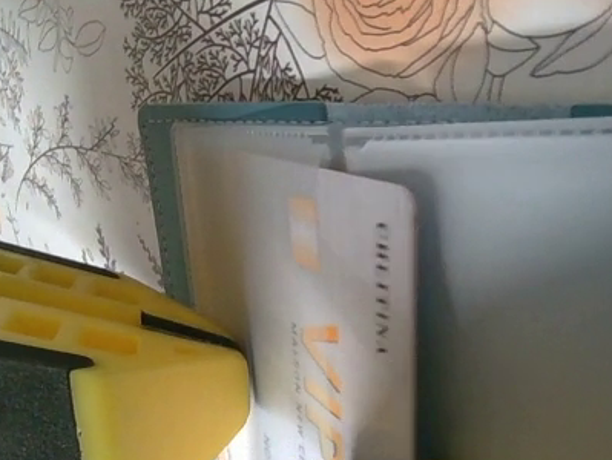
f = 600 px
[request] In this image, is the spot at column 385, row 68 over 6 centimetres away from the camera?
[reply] yes
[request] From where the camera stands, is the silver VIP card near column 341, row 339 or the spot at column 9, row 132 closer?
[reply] silver VIP card near column 341, row 339
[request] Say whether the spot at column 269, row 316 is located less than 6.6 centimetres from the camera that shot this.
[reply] no
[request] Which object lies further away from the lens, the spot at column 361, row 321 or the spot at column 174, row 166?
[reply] spot at column 174, row 166
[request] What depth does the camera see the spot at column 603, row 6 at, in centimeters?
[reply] 6.7
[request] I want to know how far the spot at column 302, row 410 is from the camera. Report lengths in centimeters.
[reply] 10.5
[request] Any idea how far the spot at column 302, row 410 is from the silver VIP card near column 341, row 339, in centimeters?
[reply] 2.1
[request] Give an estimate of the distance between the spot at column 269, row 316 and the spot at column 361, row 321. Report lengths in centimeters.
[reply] 2.9
